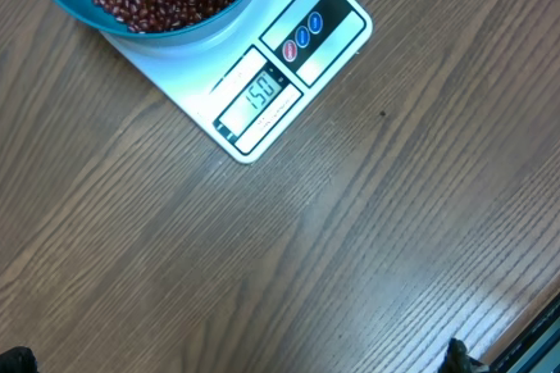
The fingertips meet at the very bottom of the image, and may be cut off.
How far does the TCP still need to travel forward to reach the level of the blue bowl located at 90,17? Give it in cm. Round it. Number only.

23

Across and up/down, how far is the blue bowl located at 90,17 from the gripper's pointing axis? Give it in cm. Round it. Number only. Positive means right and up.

[-10, 7]

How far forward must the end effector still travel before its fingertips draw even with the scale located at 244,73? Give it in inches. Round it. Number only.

11

